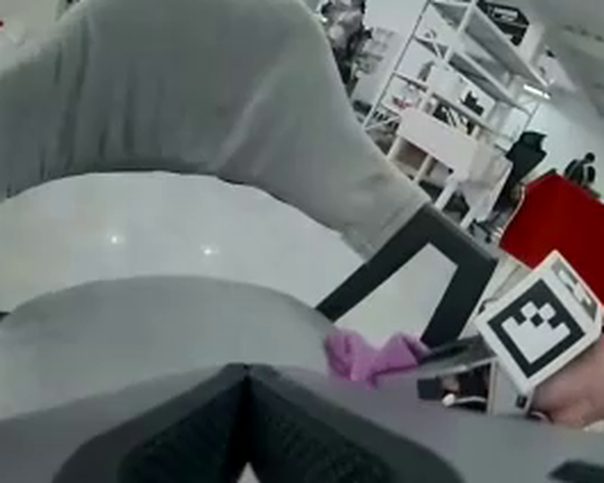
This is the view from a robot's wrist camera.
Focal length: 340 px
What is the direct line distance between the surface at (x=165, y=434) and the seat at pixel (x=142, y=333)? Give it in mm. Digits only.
278
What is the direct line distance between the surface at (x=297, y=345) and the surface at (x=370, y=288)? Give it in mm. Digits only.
138
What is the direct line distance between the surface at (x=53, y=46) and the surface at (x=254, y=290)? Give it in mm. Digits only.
367
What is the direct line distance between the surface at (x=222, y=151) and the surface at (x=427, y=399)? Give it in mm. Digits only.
363
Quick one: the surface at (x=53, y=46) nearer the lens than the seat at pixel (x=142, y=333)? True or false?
true
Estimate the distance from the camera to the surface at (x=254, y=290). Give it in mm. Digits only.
463
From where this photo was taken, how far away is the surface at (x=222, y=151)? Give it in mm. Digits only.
432
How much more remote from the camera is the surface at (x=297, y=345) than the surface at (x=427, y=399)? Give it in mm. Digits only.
121
